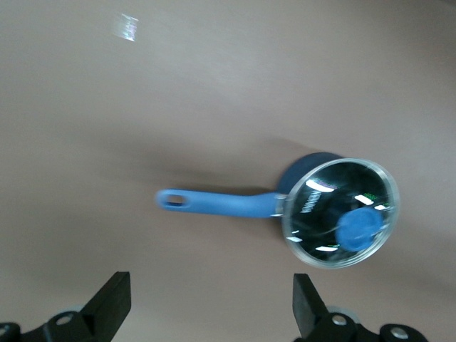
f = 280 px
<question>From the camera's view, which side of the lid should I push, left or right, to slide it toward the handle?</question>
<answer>right</answer>
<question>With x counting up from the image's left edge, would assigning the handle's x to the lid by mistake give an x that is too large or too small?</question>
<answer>too small</answer>
